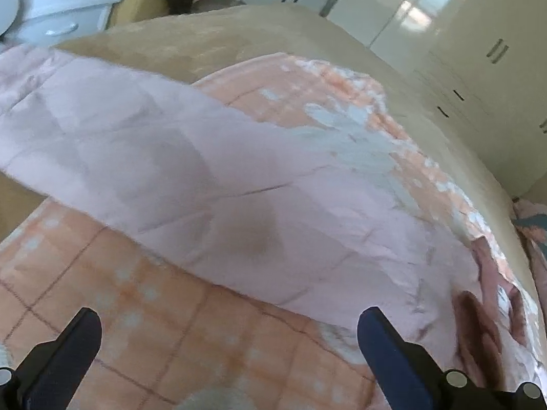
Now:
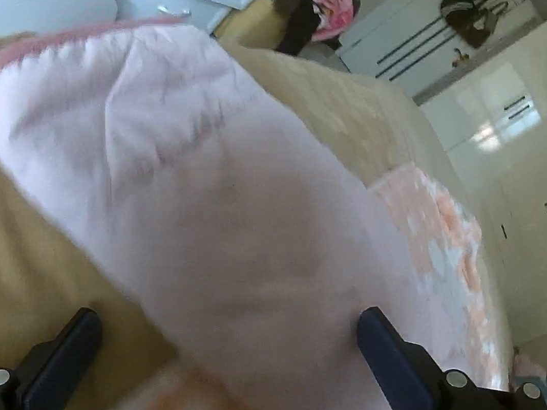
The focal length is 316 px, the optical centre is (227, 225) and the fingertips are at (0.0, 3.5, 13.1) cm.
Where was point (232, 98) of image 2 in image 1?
[44, 71]
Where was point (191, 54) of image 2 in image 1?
[17, 60]
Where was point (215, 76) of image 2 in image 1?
[40, 63]
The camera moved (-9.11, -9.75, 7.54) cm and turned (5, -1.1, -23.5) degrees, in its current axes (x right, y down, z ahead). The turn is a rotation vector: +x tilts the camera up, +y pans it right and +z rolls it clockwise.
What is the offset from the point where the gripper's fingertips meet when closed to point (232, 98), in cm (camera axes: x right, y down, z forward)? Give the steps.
Same point in image 1: (44, 71)
Lens distortion: too large to triangulate
Depth by eye ≈ 15.3 cm
Right of the camera ≈ 0.3 cm
Down from the camera ≈ -6.5 cm
From the fingertips = (right, down, depth) − fingertips = (0.3, -6.5, 15.3) − (0.0, 3.5, 13.1) = (0.3, -10.0, 2.2) cm
Would closing now pinch that exact spot? no
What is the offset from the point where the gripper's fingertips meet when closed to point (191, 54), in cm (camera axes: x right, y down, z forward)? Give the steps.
Same point in image 1: (17, 60)
Lens distortion: too large to triangulate
Depth by eye ≈ 14.1 cm
Right of the camera ≈ -1.8 cm
Down from the camera ≈ -8.6 cm
From the fingertips = (right, down, depth) − fingertips = (-1.8, -8.6, 14.1) − (0.0, 3.5, 13.1) = (-1.8, -12.1, 1.0) cm
Would closing now pinch that exact spot? no
